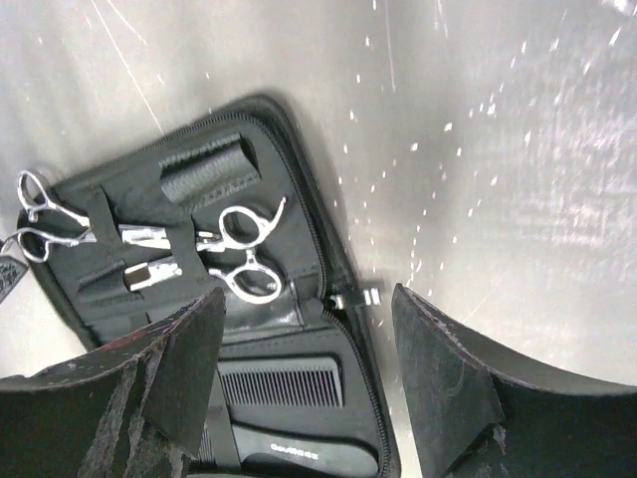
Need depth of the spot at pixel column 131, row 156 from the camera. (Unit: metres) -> The spot at pixel column 131, row 156 sits about 0.205 m away.
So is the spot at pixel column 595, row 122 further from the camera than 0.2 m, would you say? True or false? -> False.
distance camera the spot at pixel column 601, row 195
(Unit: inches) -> Looks like 6.0 in.
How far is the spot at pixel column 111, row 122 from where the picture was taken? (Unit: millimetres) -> About 216 mm from the camera.
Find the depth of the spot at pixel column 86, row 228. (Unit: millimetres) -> Estimated at 235 mm.
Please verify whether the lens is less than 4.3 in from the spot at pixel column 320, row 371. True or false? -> False.
